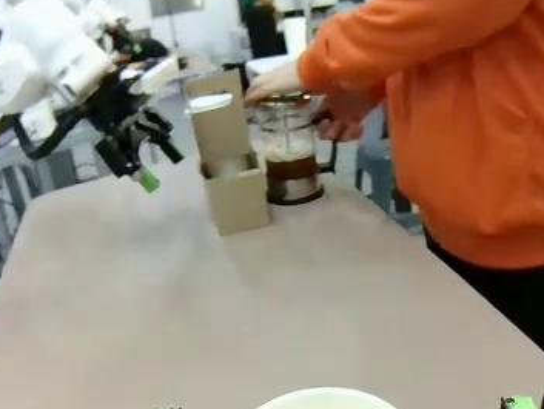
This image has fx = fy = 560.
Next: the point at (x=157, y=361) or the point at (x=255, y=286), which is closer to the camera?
point at (x=157, y=361)

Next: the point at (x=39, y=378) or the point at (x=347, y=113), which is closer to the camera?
point at (x=39, y=378)

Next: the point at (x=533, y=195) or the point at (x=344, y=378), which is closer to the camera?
point at (x=344, y=378)

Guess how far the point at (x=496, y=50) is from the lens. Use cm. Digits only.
57.7

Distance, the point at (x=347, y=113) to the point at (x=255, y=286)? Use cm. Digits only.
32.3

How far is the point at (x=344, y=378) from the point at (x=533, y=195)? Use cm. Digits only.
30.6

